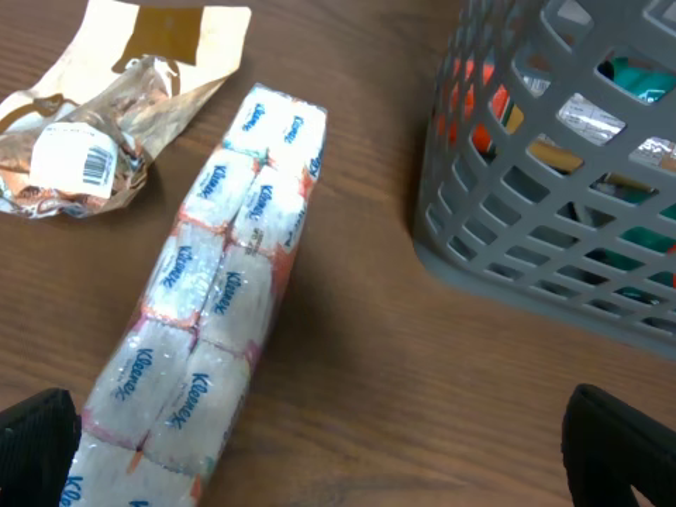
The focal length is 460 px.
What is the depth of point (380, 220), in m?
0.345
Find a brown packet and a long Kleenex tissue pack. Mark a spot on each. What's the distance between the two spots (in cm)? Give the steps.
Brown packet: pixel (151, 57), depth ~ 31.9 cm
Long Kleenex tissue pack: pixel (169, 389), depth ~ 19.0 cm
Gap in the image plane ~ 20.0 cm
Depth gap = 31.9 - 19.0 = 12.9 cm
Straight-line distance = sqrt(gap in the image plane**2 + depth gap**2) = sqrt(20.0**2 + 12.9**2) = 23.8 cm
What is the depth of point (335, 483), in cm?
24.8
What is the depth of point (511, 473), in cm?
27.0
